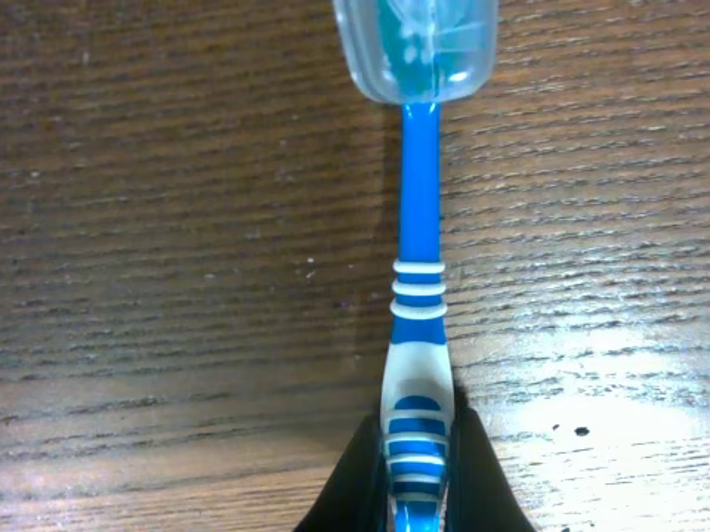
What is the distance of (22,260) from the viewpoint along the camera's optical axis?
0.292 feet

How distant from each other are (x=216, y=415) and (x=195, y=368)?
0.43 inches

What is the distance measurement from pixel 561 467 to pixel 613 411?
17 mm

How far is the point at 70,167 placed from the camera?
0.083 m

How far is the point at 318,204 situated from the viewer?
0.083 m

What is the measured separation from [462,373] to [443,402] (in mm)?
10

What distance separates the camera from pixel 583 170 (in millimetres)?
78

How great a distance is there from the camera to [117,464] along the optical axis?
102mm

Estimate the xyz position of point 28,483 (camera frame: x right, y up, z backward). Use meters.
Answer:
(-0.067, -0.045, -0.105)

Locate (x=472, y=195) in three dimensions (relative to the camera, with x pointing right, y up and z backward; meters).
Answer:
(0.020, 0.012, -0.081)

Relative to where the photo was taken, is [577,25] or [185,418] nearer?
[577,25]

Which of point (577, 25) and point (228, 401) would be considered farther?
point (228, 401)

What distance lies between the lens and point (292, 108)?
3.06 inches

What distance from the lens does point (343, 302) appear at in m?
0.088

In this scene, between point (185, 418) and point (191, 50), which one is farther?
point (185, 418)

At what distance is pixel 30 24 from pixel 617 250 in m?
0.102

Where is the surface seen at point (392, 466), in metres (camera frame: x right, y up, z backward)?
(0.007, -0.034, -0.081)

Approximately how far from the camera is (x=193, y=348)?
9.3 centimetres

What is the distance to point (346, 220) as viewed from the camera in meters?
0.083

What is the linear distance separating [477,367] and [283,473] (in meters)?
0.046
